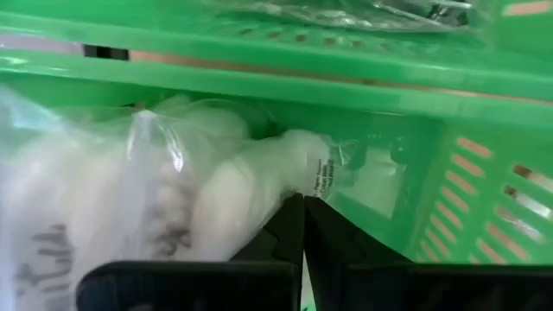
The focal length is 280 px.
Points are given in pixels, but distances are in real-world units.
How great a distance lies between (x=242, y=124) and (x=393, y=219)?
3.24 inches

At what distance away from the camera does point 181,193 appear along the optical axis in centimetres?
9.9

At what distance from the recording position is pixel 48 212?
96mm

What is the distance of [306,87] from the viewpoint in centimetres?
6.4

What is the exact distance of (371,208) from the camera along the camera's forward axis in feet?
0.417

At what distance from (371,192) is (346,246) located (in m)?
0.065

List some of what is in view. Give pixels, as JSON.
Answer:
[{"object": "clear plastic packets", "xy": [155, 199]}]

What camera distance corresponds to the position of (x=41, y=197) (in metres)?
0.095

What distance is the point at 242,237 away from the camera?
0.102 metres

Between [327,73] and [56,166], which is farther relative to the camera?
[56,166]

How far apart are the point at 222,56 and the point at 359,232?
5.4cm

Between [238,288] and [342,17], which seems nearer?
[238,288]

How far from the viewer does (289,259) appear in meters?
0.059

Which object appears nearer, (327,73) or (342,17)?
(327,73)

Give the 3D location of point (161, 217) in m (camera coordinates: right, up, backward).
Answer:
(-0.041, -0.021, -0.098)

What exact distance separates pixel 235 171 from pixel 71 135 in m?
0.059

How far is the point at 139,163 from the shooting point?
0.097 metres

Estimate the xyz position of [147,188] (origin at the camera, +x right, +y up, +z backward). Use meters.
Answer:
(-0.045, -0.011, -0.097)
